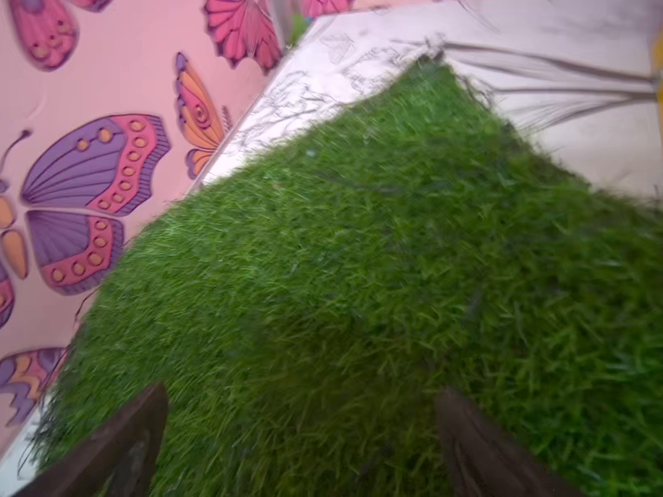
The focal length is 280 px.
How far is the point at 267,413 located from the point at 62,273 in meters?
0.24

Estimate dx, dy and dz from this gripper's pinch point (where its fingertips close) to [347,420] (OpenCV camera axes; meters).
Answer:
(0.018, 0.020, 0.028)

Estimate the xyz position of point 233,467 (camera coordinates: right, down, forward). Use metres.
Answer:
(-0.044, 0.091, 0.122)

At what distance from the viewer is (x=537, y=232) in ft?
0.46

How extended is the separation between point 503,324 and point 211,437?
0.14 meters

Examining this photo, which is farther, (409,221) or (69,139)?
(69,139)

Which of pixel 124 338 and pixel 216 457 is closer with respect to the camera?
pixel 216 457

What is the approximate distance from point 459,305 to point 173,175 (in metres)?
0.32

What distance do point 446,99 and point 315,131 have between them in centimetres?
10.1

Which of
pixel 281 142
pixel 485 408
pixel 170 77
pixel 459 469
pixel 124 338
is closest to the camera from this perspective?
pixel 459 469

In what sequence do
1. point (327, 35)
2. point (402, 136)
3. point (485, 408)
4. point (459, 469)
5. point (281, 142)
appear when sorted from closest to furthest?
point (459, 469)
point (485, 408)
point (402, 136)
point (281, 142)
point (327, 35)

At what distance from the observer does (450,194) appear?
166 mm

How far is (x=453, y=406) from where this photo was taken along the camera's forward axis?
0.298 ft

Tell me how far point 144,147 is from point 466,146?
0.969 ft

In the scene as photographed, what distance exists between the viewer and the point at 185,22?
28.0 cm

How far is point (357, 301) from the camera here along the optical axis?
0.15 metres

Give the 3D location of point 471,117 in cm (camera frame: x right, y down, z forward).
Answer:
(9.1, -8.1, 19.6)

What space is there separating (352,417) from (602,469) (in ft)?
0.26

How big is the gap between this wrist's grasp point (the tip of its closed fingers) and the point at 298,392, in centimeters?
4.0

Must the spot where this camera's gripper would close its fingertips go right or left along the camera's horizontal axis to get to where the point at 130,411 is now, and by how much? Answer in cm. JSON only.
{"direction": "left", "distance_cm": 4.4}

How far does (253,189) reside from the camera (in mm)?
212

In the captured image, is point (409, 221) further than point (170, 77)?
No

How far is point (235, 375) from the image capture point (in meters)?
0.14

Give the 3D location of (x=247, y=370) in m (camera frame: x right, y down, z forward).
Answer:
(-0.044, 0.059, 0.140)

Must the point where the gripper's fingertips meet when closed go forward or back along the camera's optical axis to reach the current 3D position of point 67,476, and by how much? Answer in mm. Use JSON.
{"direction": "back", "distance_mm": 41}

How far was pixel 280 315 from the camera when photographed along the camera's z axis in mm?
151

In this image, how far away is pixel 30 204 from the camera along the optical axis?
19.8cm
